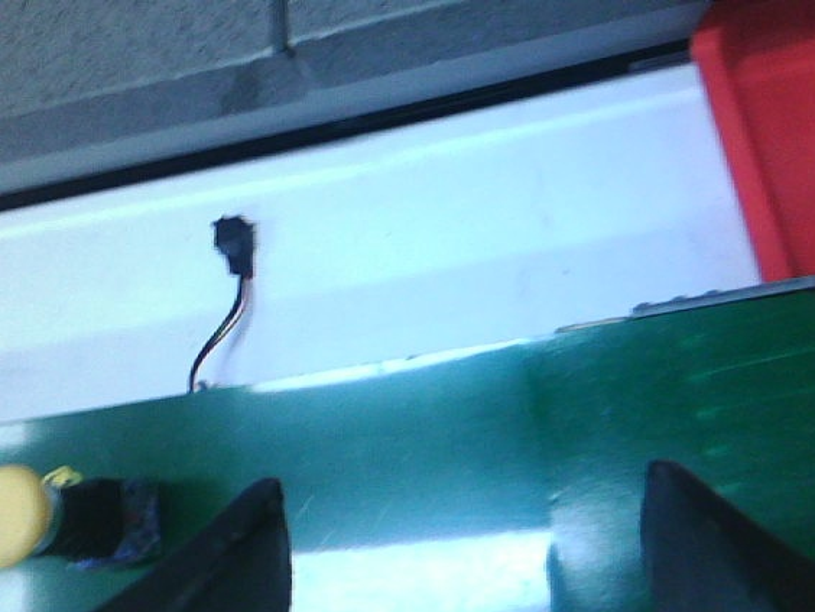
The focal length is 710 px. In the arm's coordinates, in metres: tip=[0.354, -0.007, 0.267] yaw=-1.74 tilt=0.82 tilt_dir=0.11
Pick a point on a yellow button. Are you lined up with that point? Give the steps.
Yellow button: pixel (25, 510)
Where the gripper would land if lowered straight down: (599, 588)
Error right in the image ≈ -0.180 m
Error up in the image ≈ 0.029 m
Image right, in the arm's axes = (cos(yaw), sin(yaw)) = (cos(-1.74), sin(-1.74)) = (-0.168, -0.986)
Image up, in the arm's axes = (-sin(yaw), cos(yaw)) = (0.986, -0.168)
Move = error right * image right + error up * image up = -0.180 * (-0.168, -0.986) + 0.029 * (0.986, -0.168) = (0.059, 0.173) m
Target = tip + move = (0.354, -0.007) + (0.059, 0.173) = (0.413, 0.166) m
Length of the move = sqrt(0.059^2 + 0.173^2) = 0.183 m
Lined up (within 0.02 m)? 0.183 >= 0.02, so no
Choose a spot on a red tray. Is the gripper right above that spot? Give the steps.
Red tray: pixel (812, 80)
Where the gripper would land if lowered straight down: (599, 588)
Error right in the image ≈ 0.130 m
Error up in the image ≈ 0.246 m
Image right, in the arm's axes = (cos(yaw), sin(yaw)) = (cos(-1.74), sin(-1.74)) = (-0.168, -0.986)
Image up, in the arm's axes = (-sin(yaw), cos(yaw)) = (0.986, -0.168)
Move = error right * image right + error up * image up = 0.130 * (-0.168, -0.986) + 0.246 * (0.986, -0.168) = (0.221, -0.170) m
Target = tip + move = (0.354, -0.007) + (0.221, -0.170) = (0.575, -0.177) m
Length of the move = sqrt(0.221^2 + (-0.170)^2) = 0.279 m
Lined up (within 0.02 m)? 0.279 >= 0.02, so no
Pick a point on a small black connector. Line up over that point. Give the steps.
Small black connector: pixel (234, 235)
Where the gripper would land if lowered straight down: (599, 588)
Error right in the image ≈ -0.197 m
Error up in the image ≈ 0.209 m
Image right, in the arm's axes = (cos(yaw), sin(yaw)) = (cos(-1.74), sin(-1.74)) = (-0.168, -0.986)
Image up, in the arm's axes = (-sin(yaw), cos(yaw)) = (0.986, -0.168)
Move = error right * image right + error up * image up = -0.197 * (-0.168, -0.986) + 0.209 * (0.986, -0.168) = (0.239, 0.159) m
Target = tip + move = (0.354, -0.007) + (0.239, 0.159) = (0.593, 0.152) m
Length of the move = sqrt(0.239^2 + 0.159^2) = 0.287 m
Lined up to begin with (within 0.02 m)? 0.287 >= 0.02, so no
